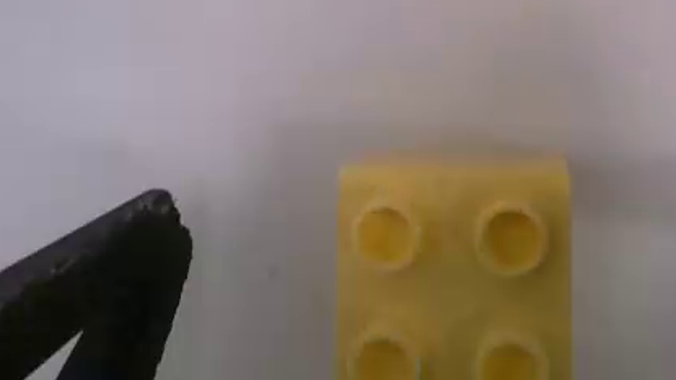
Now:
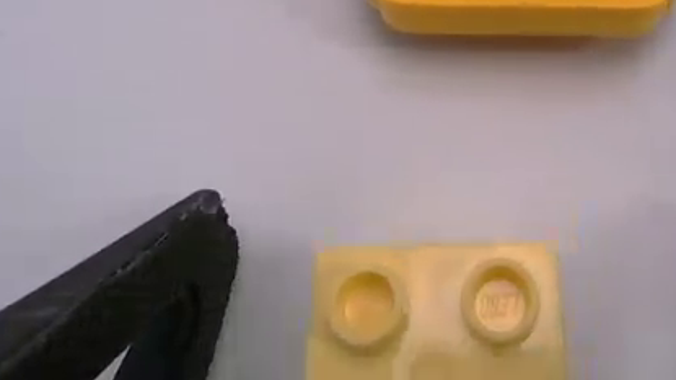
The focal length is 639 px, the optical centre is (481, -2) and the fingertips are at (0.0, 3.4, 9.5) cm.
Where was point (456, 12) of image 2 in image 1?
out of view
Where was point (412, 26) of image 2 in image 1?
out of view
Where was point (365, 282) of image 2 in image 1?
[383, 215]
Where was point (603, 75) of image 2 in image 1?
out of view
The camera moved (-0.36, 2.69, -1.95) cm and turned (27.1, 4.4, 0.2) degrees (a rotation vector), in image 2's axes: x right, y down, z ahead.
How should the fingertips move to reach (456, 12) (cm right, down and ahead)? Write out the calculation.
In image 1: out of view, so can't triangulate
Estimated depth ≈ 10.7 cm
Right of the camera = (x - centre x) · depth / focal length = (456 - 481) · 10.7 / 639 = -0.4 cm
Down from the camera = (y - centre y) · depth / focal length = (12 - (-2)) · 10.7 / 639 = 0.2 cm
Offset = (right, down, depth) - fingertips = (-0.4, 0.2, 10.7) - (0.0, 3.4, 9.5) = (-0.4, -3.2, 1.2) cm
Between the fingers? no
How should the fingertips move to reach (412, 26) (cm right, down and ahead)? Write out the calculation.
In image 1: out of view, so can't triangulate
Estimated depth ≈ 11.1 cm
Right of the camera = (x - centre x) · depth / focal length = (412 - 481) · 11.1 / 639 = -1.2 cm
Down from the camera = (y - centre y) · depth / focal length = (26 - (-2)) · 11.1 / 639 = 0.5 cm
Offset = (right, down, depth) - fingertips = (-1.2, 0.5, 11.1) - (0.0, 3.4, 9.5) = (-1.2, -2.9, 1.6) cm
Between the fingers? no
